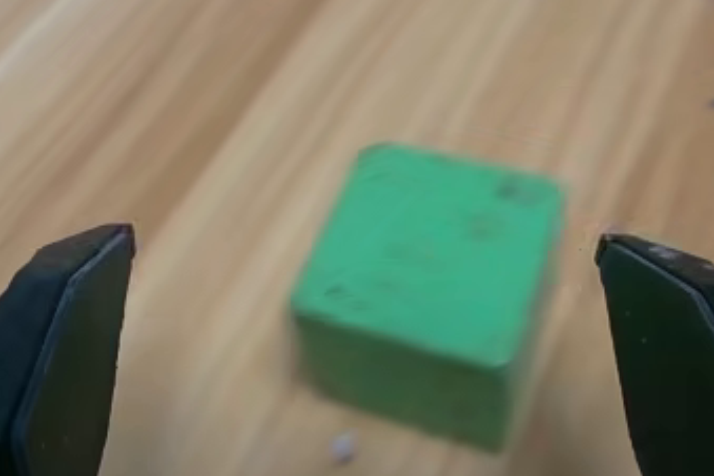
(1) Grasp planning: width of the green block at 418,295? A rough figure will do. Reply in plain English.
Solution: I'd put it at 39 mm.
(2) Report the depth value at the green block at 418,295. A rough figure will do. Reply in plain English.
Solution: Its depth is about 137 mm.
